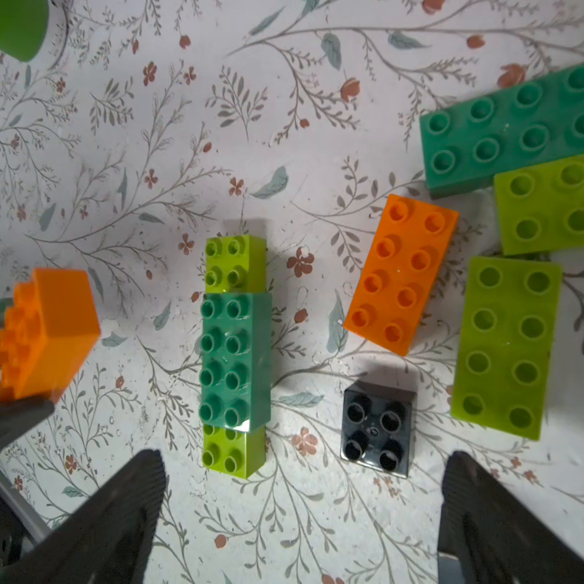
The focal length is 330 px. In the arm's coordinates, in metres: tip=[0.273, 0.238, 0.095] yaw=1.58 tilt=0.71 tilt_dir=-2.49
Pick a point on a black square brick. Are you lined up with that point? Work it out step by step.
Black square brick: at (376, 436)
Going straight down, the gripper lands at: (368, 415)
Error right in the image: about 0.004 m
Error up in the image: about -0.010 m
Image right, in the arm's axes = (cos(yaw), sin(yaw)) = (cos(1.58), sin(1.58)) = (-0.009, 1.000)
Image up, in the arm's axes = (-sin(yaw), cos(yaw)) = (-1.000, -0.009)
Move = error right * image right + error up * image up = 0.004 * (-0.009, 1.000) + (-0.010) * (-1.000, -0.009) = (0.010, 0.004) m
Target = tip + move = (0.273, 0.238) + (0.010, 0.004) = (0.283, 0.242) m
Distance to move = sqrt(0.010^2 + 0.004^2) = 0.011 m
Lined up (within 0.02 m)? 0.011 < 0.02, so yes
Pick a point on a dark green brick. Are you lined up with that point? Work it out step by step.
Dark green brick: at (235, 354)
Going straight down, the gripper lands at: (368, 415)
Error right in the image: about -0.058 m
Error up in the image: about 0.025 m
Image right, in the arm's axes = (cos(yaw), sin(yaw)) = (cos(1.58), sin(1.58)) = (-0.009, 1.000)
Image up, in the arm's axes = (-sin(yaw), cos(yaw)) = (-1.000, -0.009)
Move = error right * image right + error up * image up = -0.058 * (-0.009, 1.000) + 0.025 * (-1.000, -0.009) = (-0.024, -0.058) m
Target = tip + move = (0.273, 0.238) + (-0.024, -0.058) = (0.249, 0.180) m
Distance to move = sqrt((-0.024)^2 + (-0.058)^2) = 0.063 m
Lined up (within 0.02 m)? 0.063 >= 0.02, so no
